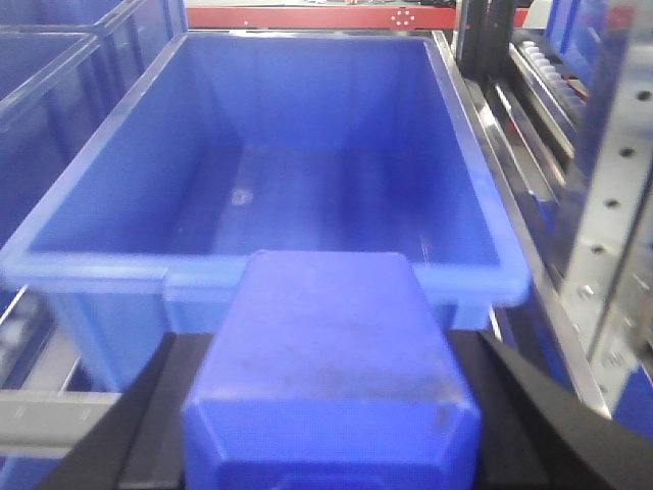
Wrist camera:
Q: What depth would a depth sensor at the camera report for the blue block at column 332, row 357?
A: About 7.8 cm
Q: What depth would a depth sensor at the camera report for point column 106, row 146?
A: About 44.5 cm
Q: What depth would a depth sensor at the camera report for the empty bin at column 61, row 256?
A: About 34.5 cm
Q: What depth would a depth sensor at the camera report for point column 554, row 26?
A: About 87.0 cm
